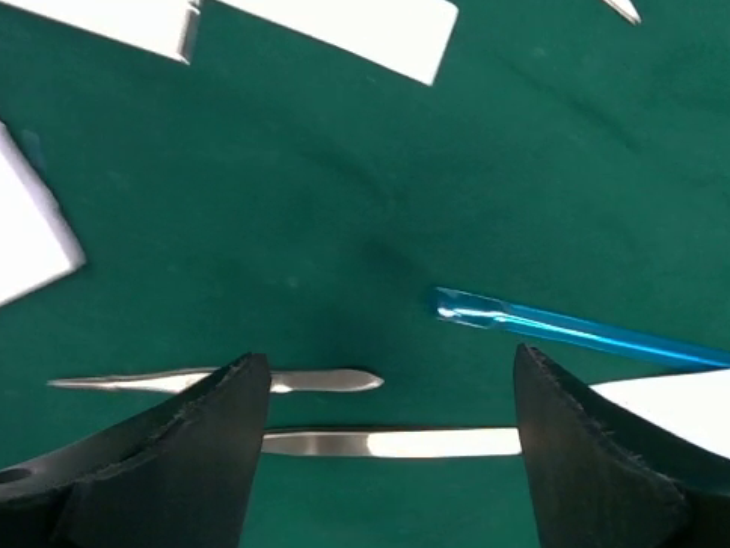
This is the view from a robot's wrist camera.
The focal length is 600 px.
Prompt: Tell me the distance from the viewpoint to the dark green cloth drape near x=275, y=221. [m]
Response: 0.183 m

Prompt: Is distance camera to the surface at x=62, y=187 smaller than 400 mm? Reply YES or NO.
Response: YES

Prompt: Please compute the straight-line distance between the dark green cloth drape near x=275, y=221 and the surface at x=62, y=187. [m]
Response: 0.060 m

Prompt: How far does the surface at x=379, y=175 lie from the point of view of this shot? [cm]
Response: 18.1 cm

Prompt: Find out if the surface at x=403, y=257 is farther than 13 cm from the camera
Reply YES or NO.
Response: YES

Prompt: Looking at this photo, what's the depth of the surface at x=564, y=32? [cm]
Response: 17.3 cm

